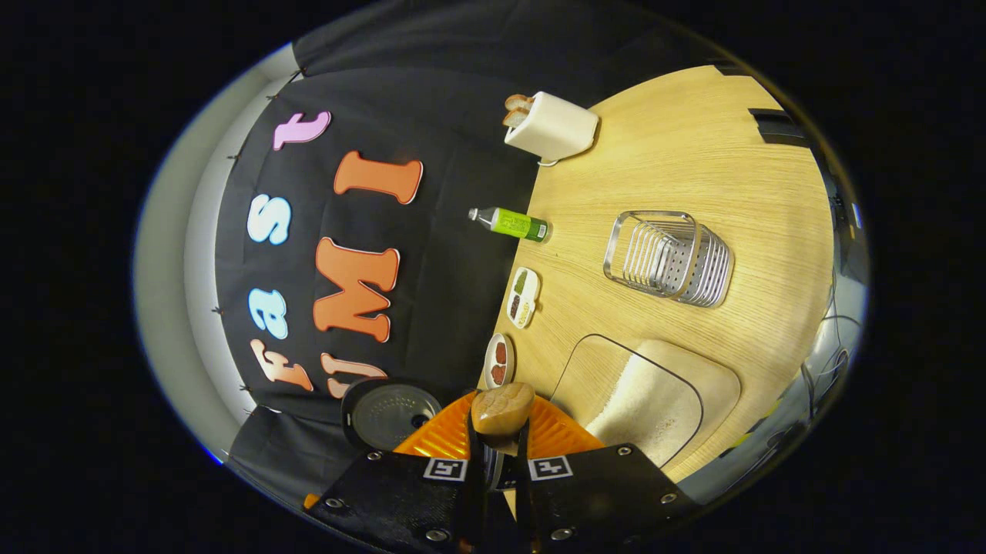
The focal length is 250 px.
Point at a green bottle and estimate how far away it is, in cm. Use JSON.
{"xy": [504, 221], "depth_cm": 56.1}
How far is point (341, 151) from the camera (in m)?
0.611
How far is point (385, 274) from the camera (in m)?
0.783
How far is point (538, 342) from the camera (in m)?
0.568
